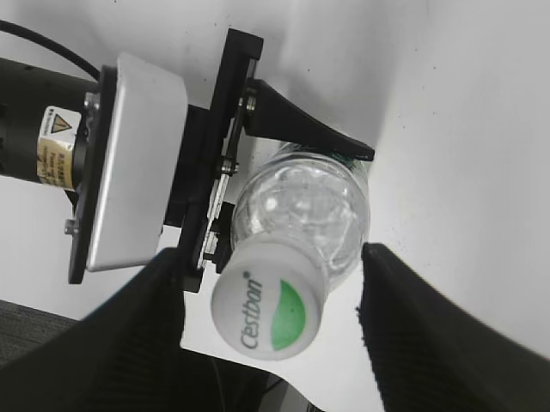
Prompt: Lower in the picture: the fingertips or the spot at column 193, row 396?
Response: the spot at column 193, row 396

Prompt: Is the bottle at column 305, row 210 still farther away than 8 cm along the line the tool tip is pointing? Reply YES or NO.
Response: NO

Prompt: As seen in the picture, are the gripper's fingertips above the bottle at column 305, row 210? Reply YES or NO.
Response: NO

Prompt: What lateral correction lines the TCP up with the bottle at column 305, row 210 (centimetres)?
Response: right by 1.3

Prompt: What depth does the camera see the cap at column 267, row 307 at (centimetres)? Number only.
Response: 11.3

